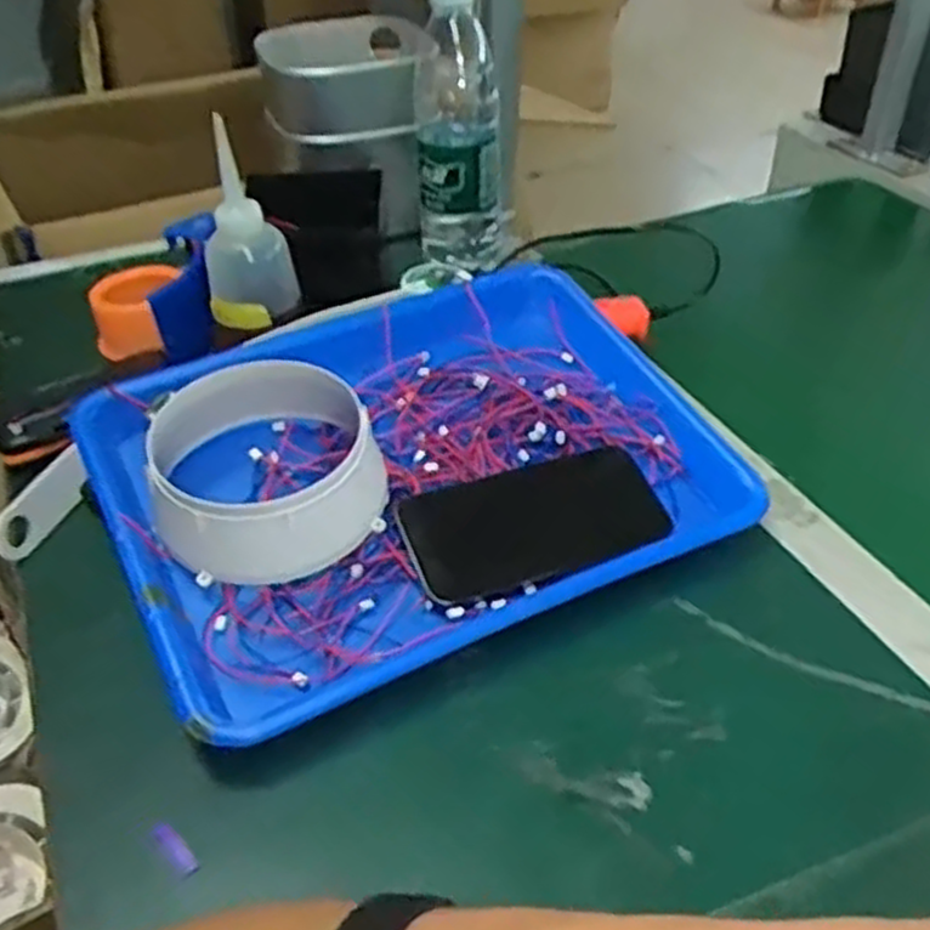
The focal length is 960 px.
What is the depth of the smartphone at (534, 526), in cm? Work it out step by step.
Edges: (412, 563), (654, 490)
Actual size across the line of sight ≈ 14.0 cm
Size in pixels = √((654 - 412)² + (563 - 490)²) = 253 px
Distance = focal length × actual size / size in pixels = 960 × 14.0 / 253 = 53.1 cm
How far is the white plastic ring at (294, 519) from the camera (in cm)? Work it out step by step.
Edges: (146, 472), (387, 472)
Actual size across the line of sight ≈ 13.5 cm
Size in pixels = 387 - 146 = 241 px
Distance = focal length × actual size / size in pixels = 960 × 13.5 / 241 = 53.8 cm
